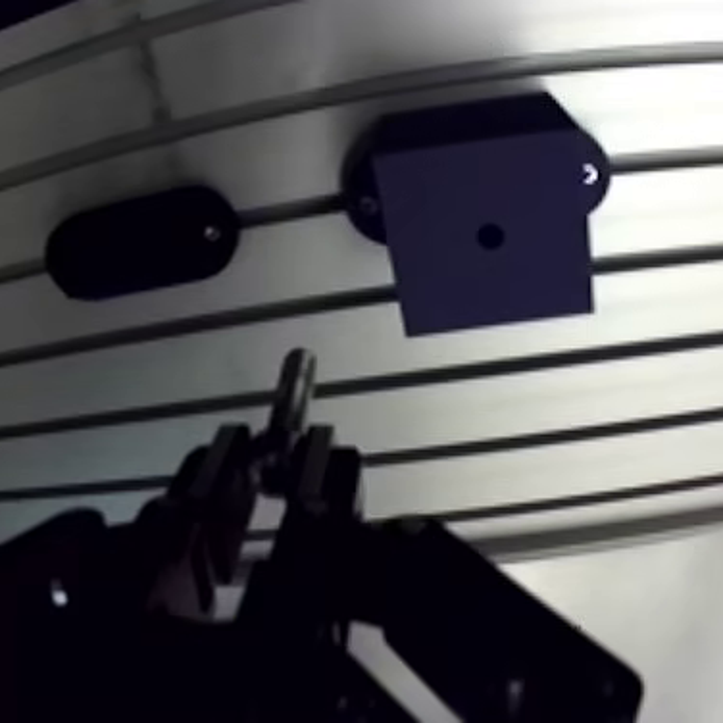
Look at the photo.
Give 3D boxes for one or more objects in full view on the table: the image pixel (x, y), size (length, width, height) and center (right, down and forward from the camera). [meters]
1. dark box with hole: [483, 208], [0.112, 0.076, 0.071], [0.048, -0.066, 0.292] m

